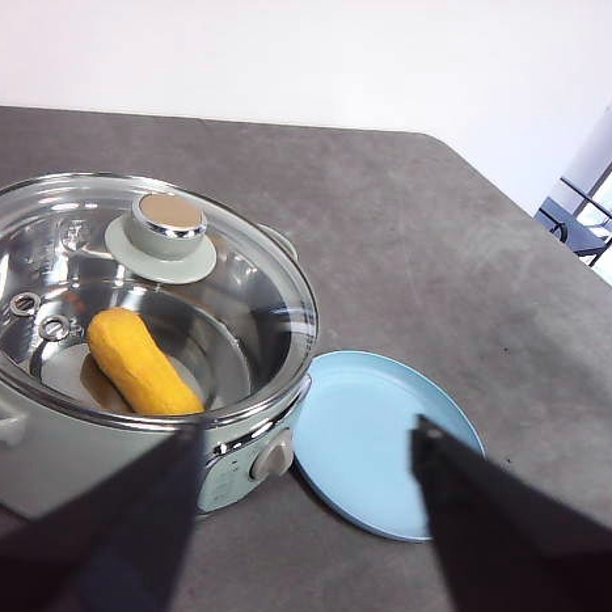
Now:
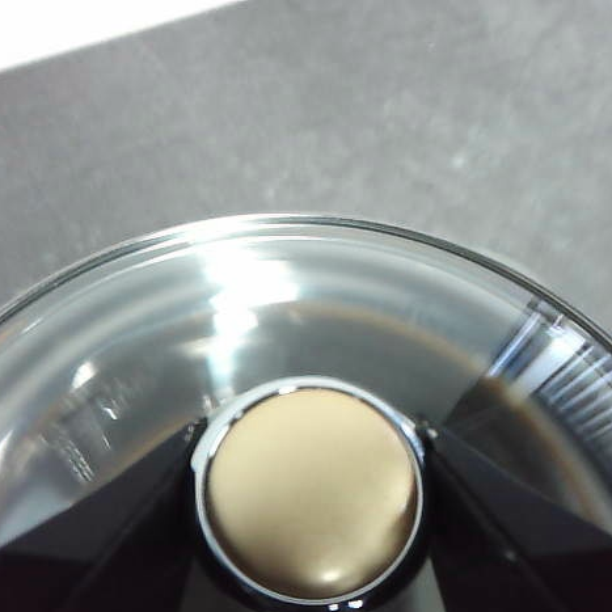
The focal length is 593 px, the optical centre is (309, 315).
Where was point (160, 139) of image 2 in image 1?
[103, 170]
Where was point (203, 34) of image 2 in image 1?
[145, 127]
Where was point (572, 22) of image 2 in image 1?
[377, 188]
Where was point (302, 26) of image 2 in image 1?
[210, 141]
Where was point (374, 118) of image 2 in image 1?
[242, 198]
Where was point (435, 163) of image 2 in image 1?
[273, 230]
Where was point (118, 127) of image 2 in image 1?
[76, 157]
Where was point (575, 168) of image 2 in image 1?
[355, 255]
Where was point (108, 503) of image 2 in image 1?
on the gripper
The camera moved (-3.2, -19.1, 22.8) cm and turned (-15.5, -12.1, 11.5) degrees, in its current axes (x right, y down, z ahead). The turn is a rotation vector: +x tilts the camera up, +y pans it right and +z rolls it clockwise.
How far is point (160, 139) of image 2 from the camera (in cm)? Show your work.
Match in image 1: (103, 170)
Lens distortion: small
With the camera's turn undone = (103, 170) rotated by (15.5, 12.1, -11.5) degrees = (181, 34)
Disparity in y = 34 - 139 = -105 px
Pixels from centre = 34 - 315 = -281 px
Depth = (focal length * move down - pixels from centre * move ahead) / disparity = (593 * (-19.1) - (-281) * 22.8) / (-105) = (-11326.3 - (-6406.8)) / (-105) = -4919.5 / (-105) = 46.9 cm
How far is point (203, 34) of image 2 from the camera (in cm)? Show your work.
Match in image 1: (145, 127)
Lens distortion: small
With the camera's turn undone = (145, 127) rotated by (15.5, 12.1, -11.5) degrees = (209, -28)
Disparity in y = -28 - 34 = -62 px
Pixels from centre = -28 - 315 = -343 px
Depth = (focal length * move down - pixels from centre * move ahead) / disparity = (593 * (-19.1) - (-343) * 22.8) / (-62) = (-11326.3 - (-7820.4)) / (-62) = -3505.9 / (-62) = 56.5 cm
